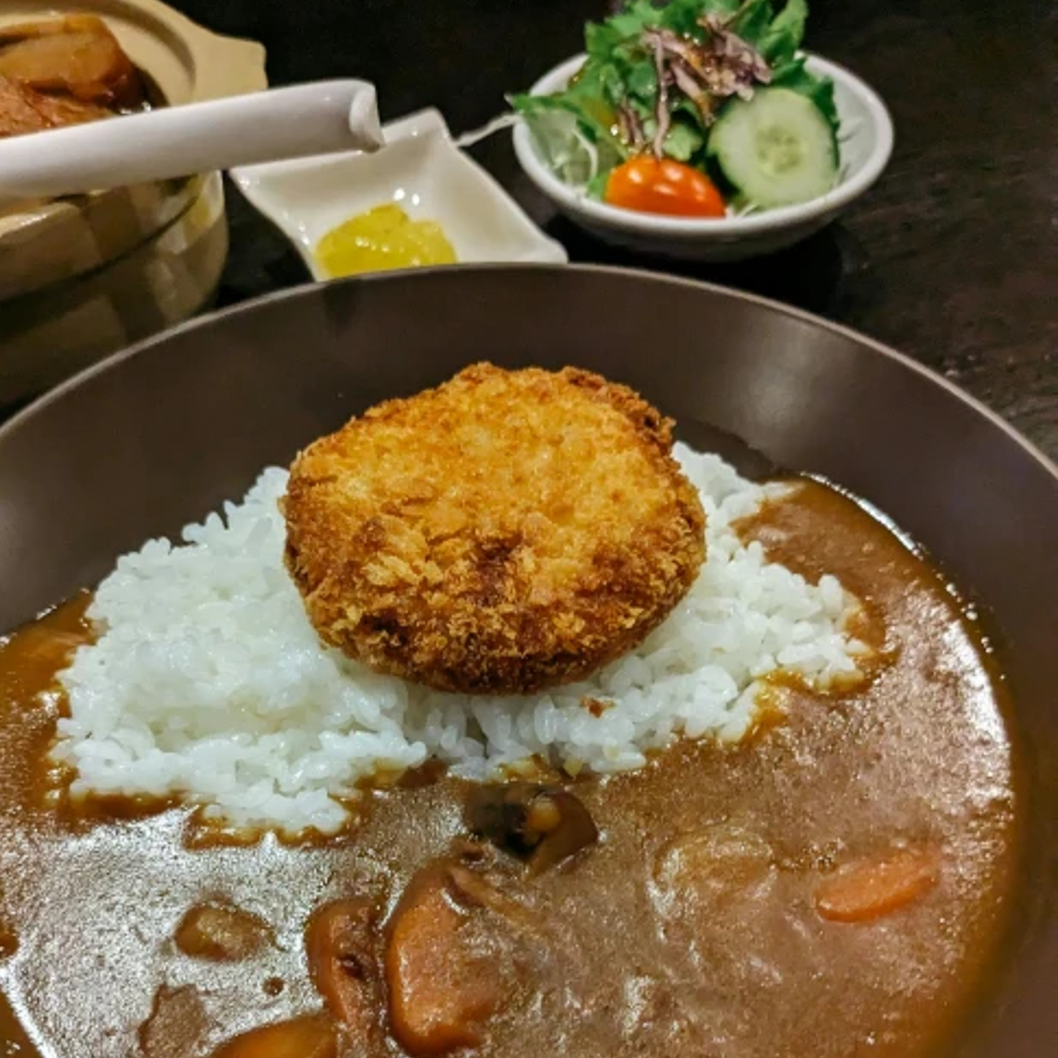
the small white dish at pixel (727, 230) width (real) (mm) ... 88
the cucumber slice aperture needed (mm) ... 37
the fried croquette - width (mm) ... 90
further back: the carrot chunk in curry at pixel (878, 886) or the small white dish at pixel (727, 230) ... small white dish
